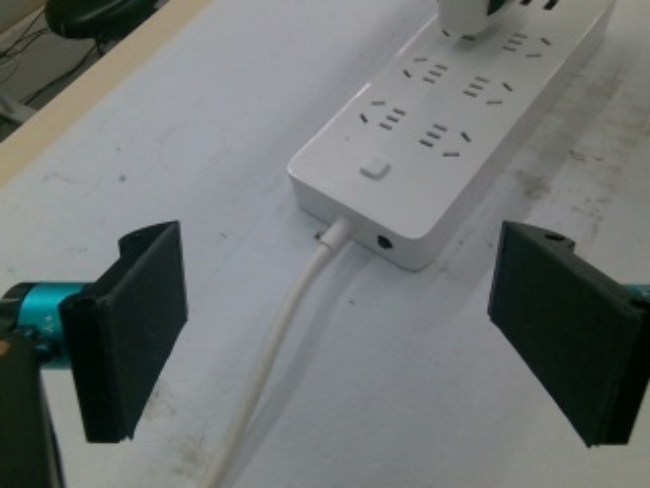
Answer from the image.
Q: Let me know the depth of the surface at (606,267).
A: Approx. 8.2 inches
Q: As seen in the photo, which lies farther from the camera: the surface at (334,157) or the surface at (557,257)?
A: The surface at (334,157)
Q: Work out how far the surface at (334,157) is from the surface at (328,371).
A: Approx. 4.3 inches
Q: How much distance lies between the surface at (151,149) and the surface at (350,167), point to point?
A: Approx. 6.5 inches
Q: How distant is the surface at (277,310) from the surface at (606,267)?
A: Approx. 6.2 inches
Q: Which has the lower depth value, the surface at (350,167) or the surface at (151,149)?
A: The surface at (350,167)
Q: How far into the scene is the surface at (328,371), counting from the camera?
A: Approx. 8.1 inches
